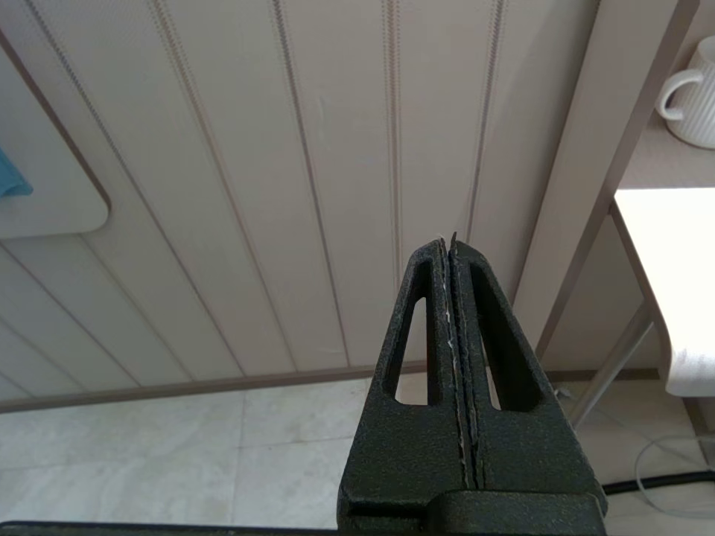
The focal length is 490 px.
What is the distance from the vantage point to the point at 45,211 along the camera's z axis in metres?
0.723

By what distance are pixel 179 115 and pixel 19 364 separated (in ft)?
2.468

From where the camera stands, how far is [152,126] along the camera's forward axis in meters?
0.633

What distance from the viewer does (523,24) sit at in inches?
21.09

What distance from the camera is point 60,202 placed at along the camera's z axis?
2.323 feet

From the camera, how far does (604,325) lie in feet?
3.149

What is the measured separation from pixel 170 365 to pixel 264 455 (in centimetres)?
28.3

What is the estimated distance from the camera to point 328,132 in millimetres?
642

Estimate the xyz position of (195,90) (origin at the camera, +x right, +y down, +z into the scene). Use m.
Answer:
(-0.190, -0.209, 0.596)

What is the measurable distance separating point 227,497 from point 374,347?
43.0 cm

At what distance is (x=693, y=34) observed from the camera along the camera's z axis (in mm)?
523

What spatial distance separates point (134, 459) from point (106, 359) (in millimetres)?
233

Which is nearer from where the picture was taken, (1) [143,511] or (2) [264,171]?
(2) [264,171]

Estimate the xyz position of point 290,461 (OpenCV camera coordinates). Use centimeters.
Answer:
(-14.2, 41.5, 105.2)

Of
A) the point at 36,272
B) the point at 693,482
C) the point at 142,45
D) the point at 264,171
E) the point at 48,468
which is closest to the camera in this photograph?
the point at 142,45

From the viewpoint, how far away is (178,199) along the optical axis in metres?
0.725

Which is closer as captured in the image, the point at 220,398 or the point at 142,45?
the point at 142,45

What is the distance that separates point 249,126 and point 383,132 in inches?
6.75

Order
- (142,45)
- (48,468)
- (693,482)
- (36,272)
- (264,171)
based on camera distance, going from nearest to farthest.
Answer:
(142,45), (264,171), (36,272), (693,482), (48,468)

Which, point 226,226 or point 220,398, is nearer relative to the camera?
point 226,226

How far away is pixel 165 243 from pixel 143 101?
0.823 feet

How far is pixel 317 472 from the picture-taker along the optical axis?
3.390ft

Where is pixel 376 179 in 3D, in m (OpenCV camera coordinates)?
(0.027, -0.128, 0.703)
